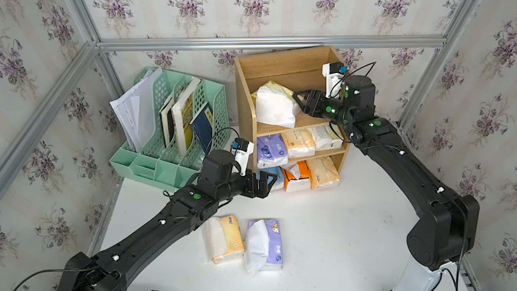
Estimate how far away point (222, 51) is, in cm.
102.4
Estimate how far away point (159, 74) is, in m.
1.008
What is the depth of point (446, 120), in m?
1.008
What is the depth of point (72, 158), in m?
0.877
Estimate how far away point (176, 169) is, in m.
0.977
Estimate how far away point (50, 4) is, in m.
0.774
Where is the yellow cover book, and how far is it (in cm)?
(183, 109), 91.4 cm
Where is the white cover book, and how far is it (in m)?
(167, 113), 0.974 m
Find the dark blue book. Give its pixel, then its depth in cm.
(201, 125), 102.2 cm
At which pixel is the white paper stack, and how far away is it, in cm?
(135, 110), 93.1 cm
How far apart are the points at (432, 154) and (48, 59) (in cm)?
131.3
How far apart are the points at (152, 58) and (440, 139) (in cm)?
110.8
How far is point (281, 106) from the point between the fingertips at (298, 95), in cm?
7.1
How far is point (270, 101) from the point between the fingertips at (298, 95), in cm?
9.5
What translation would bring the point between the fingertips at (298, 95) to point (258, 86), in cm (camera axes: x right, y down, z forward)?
-11.6, -2.2, -1.5
